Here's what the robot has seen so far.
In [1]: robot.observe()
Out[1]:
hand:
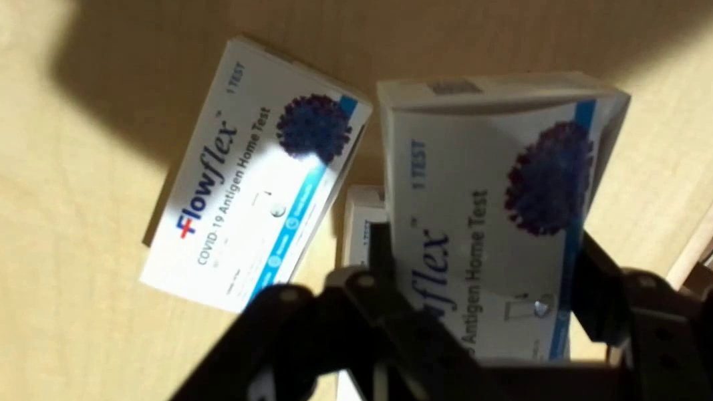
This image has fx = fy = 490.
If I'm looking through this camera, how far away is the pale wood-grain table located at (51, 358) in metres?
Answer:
0.281 m
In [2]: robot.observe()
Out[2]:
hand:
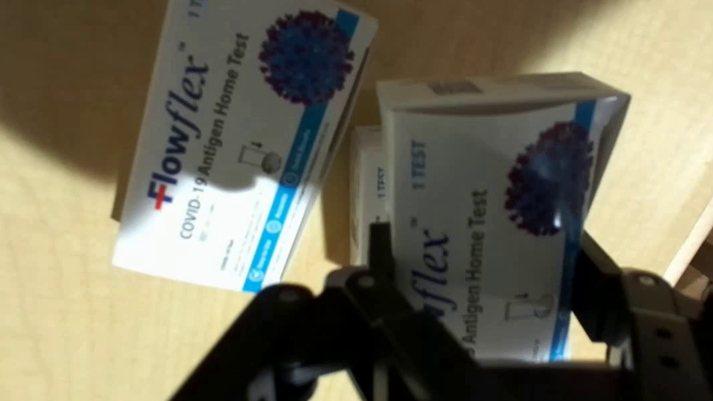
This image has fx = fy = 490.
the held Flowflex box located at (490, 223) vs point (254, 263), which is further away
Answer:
point (254, 263)
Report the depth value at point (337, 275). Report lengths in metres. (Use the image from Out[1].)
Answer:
0.130 m
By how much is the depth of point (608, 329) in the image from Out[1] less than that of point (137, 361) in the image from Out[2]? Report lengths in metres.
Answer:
0.130 m
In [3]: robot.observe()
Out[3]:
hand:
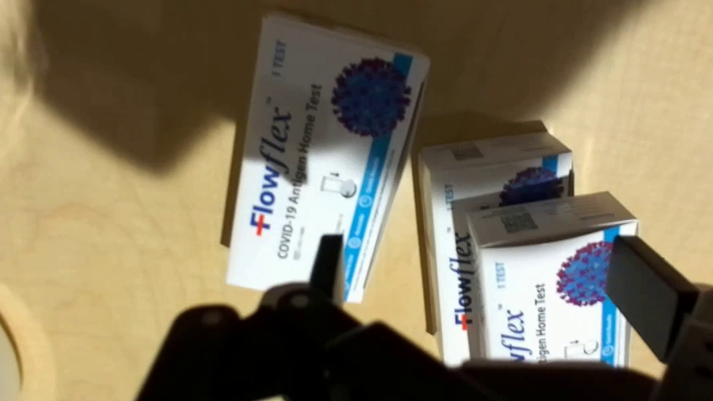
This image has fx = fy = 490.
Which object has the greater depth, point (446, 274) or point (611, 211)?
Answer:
point (446, 274)
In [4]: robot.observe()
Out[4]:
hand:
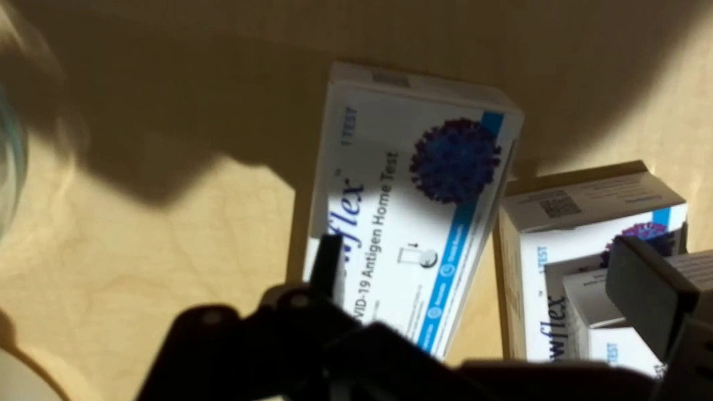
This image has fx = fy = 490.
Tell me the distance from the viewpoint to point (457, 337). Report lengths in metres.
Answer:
0.246 m
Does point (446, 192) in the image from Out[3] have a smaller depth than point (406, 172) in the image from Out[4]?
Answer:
no
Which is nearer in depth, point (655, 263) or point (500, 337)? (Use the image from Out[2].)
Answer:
point (500, 337)
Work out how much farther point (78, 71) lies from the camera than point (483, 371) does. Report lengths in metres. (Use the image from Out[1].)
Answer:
0.143 m
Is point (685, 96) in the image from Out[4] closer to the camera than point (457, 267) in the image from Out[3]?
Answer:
yes
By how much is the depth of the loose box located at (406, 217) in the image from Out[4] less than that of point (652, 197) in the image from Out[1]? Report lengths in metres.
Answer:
0.099 m
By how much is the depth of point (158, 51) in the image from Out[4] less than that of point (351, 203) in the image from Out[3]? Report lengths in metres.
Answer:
0.039 m
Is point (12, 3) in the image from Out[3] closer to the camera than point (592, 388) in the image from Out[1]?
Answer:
no
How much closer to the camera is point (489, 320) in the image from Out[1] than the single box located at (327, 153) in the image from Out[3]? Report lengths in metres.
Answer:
0.048 m
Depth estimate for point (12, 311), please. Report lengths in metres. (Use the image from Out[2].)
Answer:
0.231 m
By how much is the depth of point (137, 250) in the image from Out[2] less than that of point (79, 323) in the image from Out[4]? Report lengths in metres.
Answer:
0.041 m
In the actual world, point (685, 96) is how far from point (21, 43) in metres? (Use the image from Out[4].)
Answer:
0.246 m
